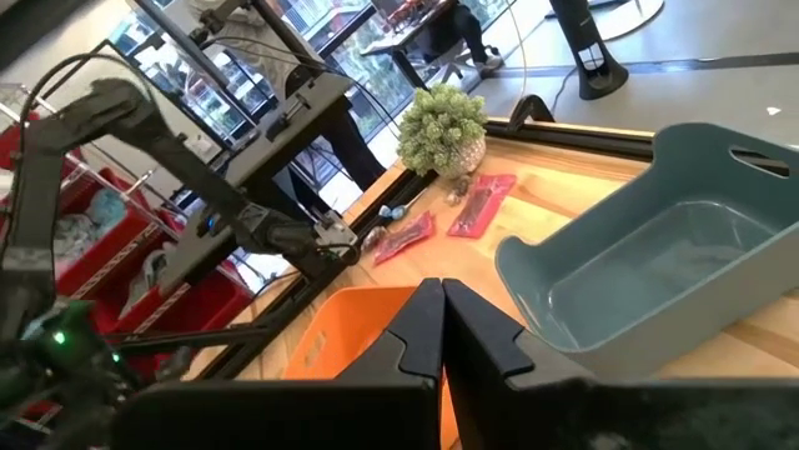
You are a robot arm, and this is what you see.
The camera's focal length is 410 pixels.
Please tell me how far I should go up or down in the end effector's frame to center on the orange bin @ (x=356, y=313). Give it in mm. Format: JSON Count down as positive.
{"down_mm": 215}
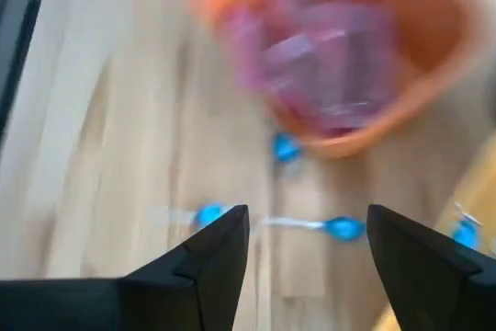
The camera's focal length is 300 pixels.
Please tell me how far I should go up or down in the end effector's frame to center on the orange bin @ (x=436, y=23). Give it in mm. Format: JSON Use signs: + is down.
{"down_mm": -77}
